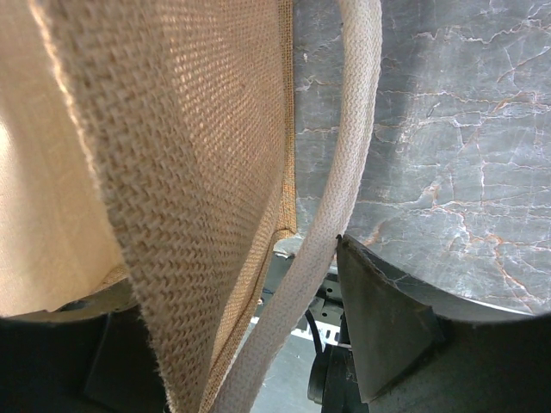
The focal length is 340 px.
**Question:** Let me know the depth of the spot at pixel [478, 268].
(A) 31 cm
(B) 59 cm
**Answer:** A

**Question:** Which sits in front relative to the camera, the spot at pixel [277, 268] or the spot at pixel [327, 59]?
(A) the spot at pixel [327, 59]
(B) the spot at pixel [277, 268]
**Answer:** A

**Question:** Which one is more distant from the lens: the spot at pixel [455, 13] or the spot at pixel [116, 291]?
(A) the spot at pixel [116, 291]
(B) the spot at pixel [455, 13]
**Answer:** B

**Question:** Work out how far the spot at pixel [520, 202] is from the camera's viewpoint.
(A) 13 cm
(B) 27 cm
**Answer:** B

